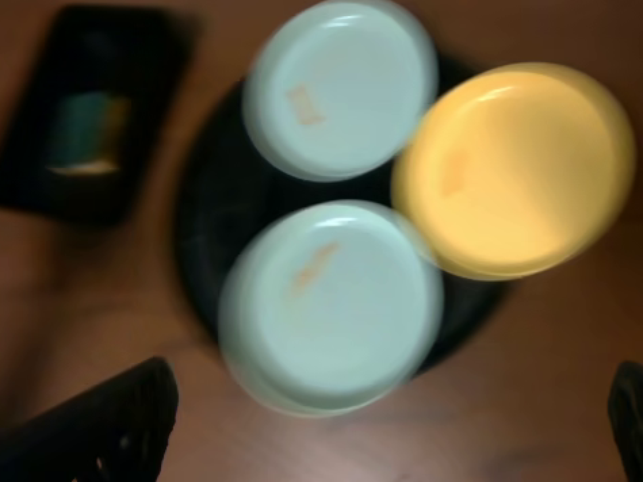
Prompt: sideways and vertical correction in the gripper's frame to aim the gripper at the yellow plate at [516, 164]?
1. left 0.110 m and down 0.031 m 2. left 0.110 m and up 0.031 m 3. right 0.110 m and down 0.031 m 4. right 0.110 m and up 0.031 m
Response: 3. right 0.110 m and down 0.031 m

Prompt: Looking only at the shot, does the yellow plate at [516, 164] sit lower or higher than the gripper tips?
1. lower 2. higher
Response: 2. higher

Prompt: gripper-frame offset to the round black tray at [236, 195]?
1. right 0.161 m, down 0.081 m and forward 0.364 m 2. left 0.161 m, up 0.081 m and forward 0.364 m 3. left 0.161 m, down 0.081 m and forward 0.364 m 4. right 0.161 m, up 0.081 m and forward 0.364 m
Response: 3. left 0.161 m, down 0.081 m and forward 0.364 m

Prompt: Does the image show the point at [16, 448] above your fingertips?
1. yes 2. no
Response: 2. no

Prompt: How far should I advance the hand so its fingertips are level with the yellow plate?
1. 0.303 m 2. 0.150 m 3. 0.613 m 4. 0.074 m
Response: 1. 0.303 m

